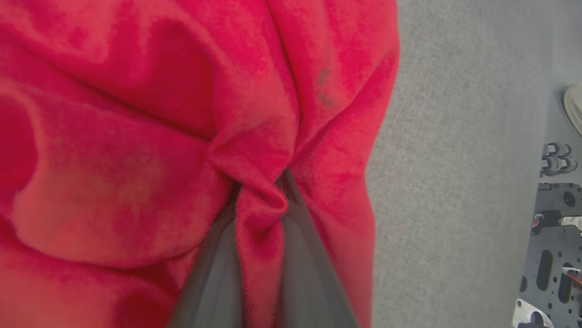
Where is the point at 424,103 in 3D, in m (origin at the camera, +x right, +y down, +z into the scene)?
(0.067, -0.031, 0.134)

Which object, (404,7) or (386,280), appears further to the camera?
(404,7)

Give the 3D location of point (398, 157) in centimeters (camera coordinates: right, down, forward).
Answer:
(5.0, -0.3, 12.5)

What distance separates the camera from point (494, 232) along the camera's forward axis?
14.4cm

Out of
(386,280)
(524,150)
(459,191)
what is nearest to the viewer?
(386,280)

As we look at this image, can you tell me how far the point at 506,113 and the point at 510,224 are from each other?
0.064 meters

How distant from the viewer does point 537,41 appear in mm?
183

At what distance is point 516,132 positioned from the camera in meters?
0.160

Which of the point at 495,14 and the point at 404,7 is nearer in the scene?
the point at 404,7

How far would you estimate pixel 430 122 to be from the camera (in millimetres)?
134

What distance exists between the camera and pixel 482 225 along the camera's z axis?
0.463 ft

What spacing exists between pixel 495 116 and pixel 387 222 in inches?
3.90

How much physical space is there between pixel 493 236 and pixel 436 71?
0.093 meters

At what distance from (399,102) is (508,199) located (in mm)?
88

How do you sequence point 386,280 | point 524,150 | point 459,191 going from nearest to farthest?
1. point 386,280
2. point 459,191
3. point 524,150

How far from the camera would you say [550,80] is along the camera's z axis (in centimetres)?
18.5

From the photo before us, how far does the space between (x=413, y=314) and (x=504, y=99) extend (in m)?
0.135

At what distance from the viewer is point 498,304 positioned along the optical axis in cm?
14.0

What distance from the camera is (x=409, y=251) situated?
0.122m

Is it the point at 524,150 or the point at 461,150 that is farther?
the point at 524,150

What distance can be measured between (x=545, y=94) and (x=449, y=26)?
9.6cm

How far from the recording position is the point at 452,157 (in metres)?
0.137

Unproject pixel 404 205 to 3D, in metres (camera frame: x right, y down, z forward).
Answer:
(0.051, 0.019, 0.123)
